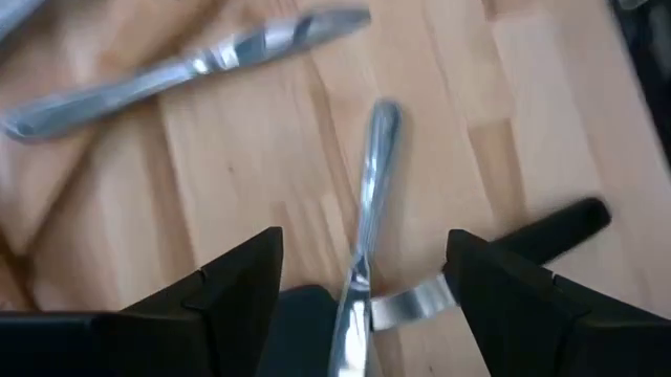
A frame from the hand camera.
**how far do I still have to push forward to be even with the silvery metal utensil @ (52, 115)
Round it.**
I'd say 9 cm.

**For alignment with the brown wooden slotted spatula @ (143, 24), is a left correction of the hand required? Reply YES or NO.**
YES

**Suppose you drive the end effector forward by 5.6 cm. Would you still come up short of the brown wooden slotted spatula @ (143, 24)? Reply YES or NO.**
YES

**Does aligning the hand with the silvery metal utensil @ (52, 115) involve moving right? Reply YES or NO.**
NO

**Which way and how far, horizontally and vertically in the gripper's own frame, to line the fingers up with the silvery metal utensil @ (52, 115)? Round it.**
Shift 17 cm to the left and 3 cm up.

